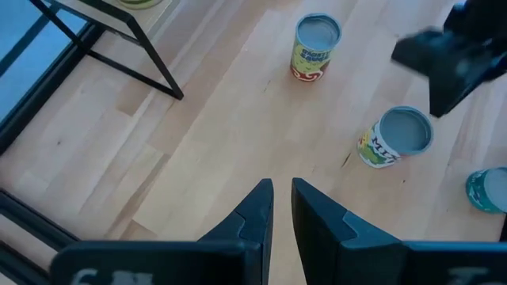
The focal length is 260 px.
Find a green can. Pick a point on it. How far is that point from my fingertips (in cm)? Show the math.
Where the fingertips would meet: pixel (279, 189), depth ≈ 11.0 cm
Green can: pixel (486, 181), depth ≈ 34.5 cm
Ahead = object depth - fingertip depth = 34.5 - 11.0 = 23.5 cm
Right of the fingertips ≈ 30.5 cm
Down from the fingertips ≈ 3.1 cm
Total distance = √(ahead² + right² + down²) = √(23.5² + 30.5² + 3.1²) = 38.6 cm
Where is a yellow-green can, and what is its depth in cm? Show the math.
Location: (318, 28)
Opposite edges: (294, 44), (332, 50)
Size in pixels = √((332 - 294)² + (50 - 44)²) = 38 px
True size ≈ 5.4 cm
Depth = focal length × true size / size in pixels = 260 × 5.4 / 38 = 36.9 cm
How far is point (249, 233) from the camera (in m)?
0.061
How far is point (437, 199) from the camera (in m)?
0.371
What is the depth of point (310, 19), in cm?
36.5
